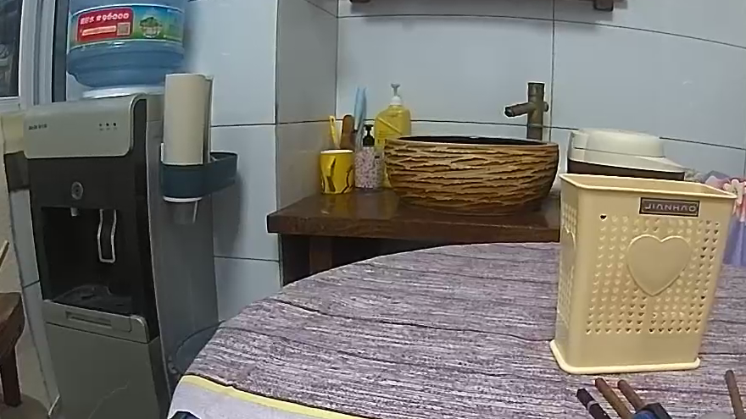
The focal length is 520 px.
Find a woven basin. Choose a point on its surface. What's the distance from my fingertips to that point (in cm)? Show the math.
Where the fingertips would meet: at (417, 399), depth ≈ 13.1 cm
Woven basin: at (433, 171), depth ≈ 100.6 cm
Forward = object depth - fingertip depth = 100.6 - 13.1 = 87.5 cm
Right of the fingertips ≈ 3.0 cm
Down from the fingertips ≈ -21.6 cm
Distance = √(forward² + right² + down²) = √(87.5² + 3.0² + (-21.6)²) = 90.2 cm
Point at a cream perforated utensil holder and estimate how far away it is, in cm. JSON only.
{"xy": [640, 244], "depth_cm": 37.5}
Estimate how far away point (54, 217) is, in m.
0.880
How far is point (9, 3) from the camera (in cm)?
73.9
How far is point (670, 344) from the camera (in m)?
0.405
